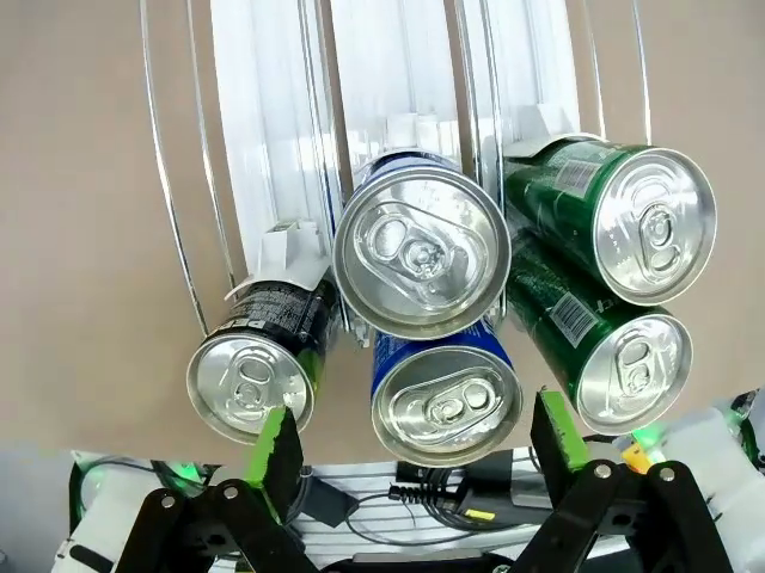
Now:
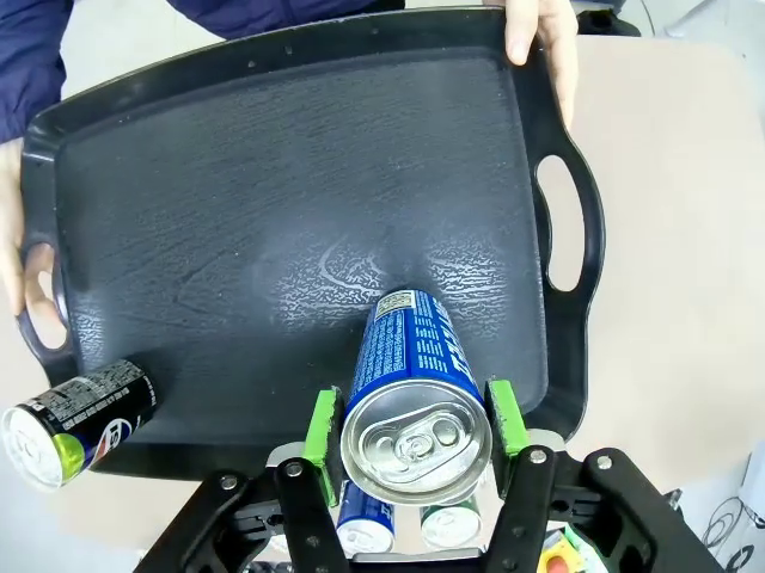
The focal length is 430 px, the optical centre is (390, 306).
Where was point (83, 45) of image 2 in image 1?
out of view
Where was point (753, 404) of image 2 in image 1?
out of view
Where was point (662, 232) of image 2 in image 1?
out of view
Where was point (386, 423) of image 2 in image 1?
moved
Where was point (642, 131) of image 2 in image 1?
out of view
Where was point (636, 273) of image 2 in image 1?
out of view
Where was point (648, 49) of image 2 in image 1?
out of view
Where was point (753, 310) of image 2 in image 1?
out of view
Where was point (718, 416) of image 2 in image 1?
out of view
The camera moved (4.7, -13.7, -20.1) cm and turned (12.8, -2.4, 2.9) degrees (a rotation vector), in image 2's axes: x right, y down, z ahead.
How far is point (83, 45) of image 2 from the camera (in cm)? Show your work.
Same point in image 1: out of view, so can't triangulate
Estimated depth ≈ 119.3 cm
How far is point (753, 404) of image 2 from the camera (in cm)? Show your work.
Same point in image 1: out of view, so can't triangulate
Estimated depth ≈ 45.7 cm
